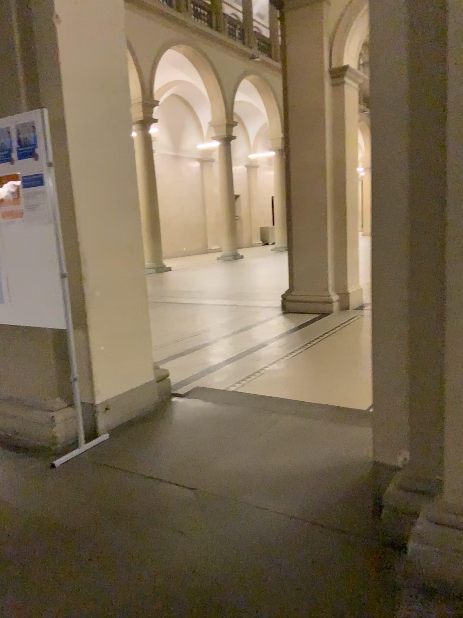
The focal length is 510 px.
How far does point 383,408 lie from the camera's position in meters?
2.23

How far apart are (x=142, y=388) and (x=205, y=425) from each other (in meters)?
0.53

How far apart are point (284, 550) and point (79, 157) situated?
236cm

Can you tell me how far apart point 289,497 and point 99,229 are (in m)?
1.89

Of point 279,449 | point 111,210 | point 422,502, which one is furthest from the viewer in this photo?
point 111,210

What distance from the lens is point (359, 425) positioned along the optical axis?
10.4 ft

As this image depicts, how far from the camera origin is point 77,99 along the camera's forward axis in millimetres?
2992

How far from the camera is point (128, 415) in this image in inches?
133

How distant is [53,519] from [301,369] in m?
2.48

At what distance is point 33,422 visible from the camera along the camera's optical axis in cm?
321

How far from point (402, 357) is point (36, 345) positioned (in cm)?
227

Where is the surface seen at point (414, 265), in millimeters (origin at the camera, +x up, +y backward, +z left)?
(139, -1937, -698)

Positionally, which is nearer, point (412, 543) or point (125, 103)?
point (412, 543)

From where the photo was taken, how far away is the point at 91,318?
312 centimetres

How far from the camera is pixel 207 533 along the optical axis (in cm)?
214

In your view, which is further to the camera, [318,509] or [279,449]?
[279,449]

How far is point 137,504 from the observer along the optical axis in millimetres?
2379

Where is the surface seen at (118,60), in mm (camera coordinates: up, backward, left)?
(1495, -3166, 695)

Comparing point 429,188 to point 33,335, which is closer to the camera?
point 429,188

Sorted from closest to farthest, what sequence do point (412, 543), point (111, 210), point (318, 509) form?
point (412, 543) < point (318, 509) < point (111, 210)

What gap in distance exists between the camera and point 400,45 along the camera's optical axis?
1944 millimetres

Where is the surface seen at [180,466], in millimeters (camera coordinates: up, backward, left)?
(-881, -2758, 267)

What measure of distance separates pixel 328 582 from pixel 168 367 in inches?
110
